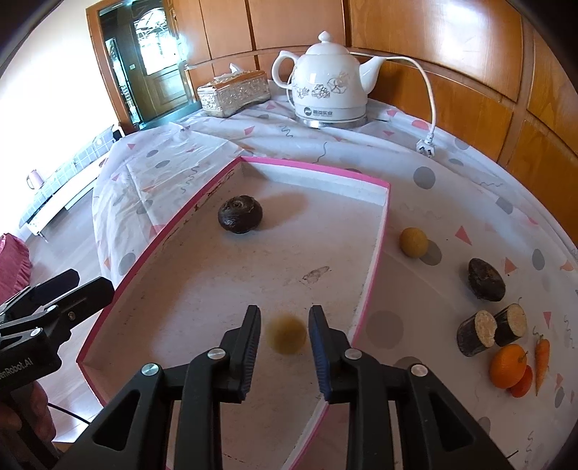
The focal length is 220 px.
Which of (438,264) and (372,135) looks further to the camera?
(372,135)

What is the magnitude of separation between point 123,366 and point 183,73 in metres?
3.02

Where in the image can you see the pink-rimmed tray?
(376, 253)

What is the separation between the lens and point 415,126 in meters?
0.32

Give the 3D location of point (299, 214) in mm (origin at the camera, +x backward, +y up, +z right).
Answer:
(-224, 38, 16)

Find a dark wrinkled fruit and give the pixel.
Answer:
(240, 214)

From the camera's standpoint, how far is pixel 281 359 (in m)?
0.14

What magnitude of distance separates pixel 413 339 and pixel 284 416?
0.11m

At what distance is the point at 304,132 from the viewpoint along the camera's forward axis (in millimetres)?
339

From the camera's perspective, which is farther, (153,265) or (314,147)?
(314,147)

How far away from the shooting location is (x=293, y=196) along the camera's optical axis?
0.793 feet

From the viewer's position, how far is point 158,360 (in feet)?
0.48

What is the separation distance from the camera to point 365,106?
0.35 m

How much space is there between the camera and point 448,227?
0.20 metres

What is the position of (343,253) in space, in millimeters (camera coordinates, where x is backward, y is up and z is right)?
(-189, -1, 52)

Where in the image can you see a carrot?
(541, 358)

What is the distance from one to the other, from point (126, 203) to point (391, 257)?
0.39m

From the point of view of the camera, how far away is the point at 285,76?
53.0 centimetres

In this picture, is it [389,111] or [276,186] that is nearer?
[276,186]

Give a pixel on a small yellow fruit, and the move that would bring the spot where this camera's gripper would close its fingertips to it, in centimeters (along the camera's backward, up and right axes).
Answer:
(285,333), offset (-0.7, -1.6, 0.0)

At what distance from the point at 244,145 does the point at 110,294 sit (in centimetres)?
31.2
